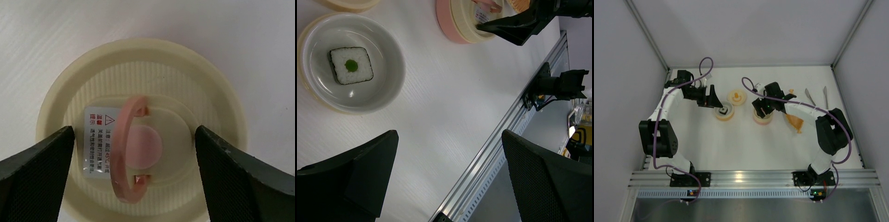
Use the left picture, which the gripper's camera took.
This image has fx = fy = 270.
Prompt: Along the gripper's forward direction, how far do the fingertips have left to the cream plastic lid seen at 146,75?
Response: 1.7 cm.

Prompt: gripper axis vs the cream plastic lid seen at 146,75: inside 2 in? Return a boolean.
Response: true

